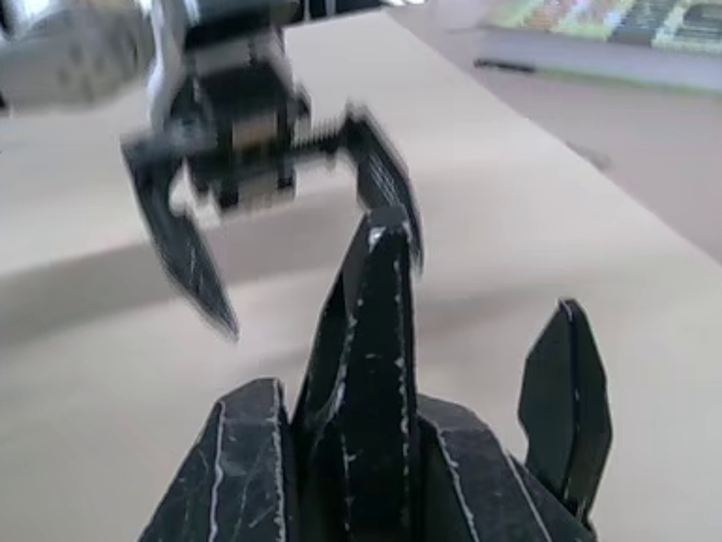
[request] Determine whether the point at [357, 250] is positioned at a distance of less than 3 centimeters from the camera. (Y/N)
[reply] N
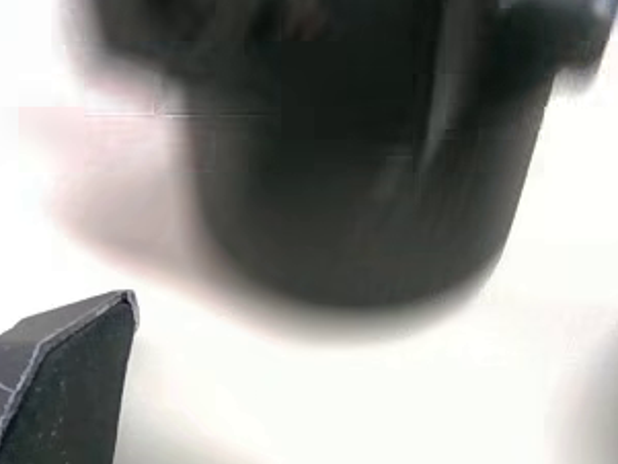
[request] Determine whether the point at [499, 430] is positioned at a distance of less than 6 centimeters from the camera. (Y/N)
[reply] N
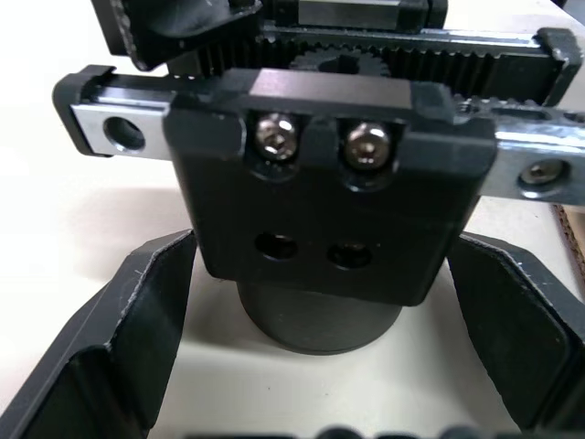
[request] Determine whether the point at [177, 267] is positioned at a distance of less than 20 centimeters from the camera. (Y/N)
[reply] Y
